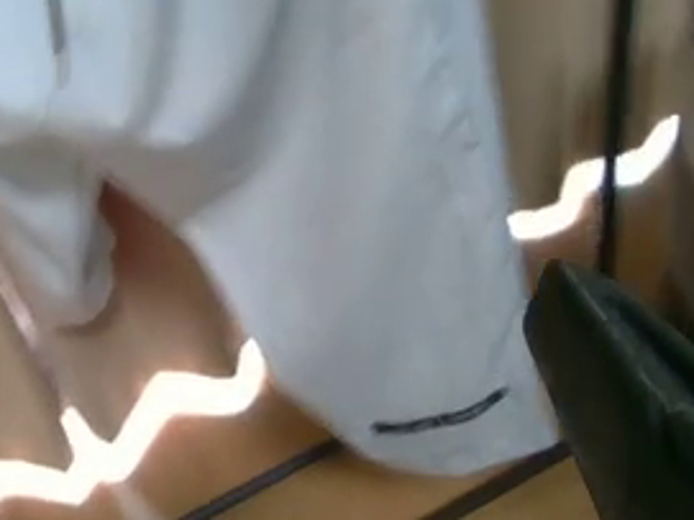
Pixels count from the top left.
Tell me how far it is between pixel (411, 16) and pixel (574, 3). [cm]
73.3cm

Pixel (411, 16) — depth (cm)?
39.1cm

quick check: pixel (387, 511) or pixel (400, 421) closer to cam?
pixel (400, 421)

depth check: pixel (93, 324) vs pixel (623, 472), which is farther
pixel (93, 324)

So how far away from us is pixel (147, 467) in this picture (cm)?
102.5cm

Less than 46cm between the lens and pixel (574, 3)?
no

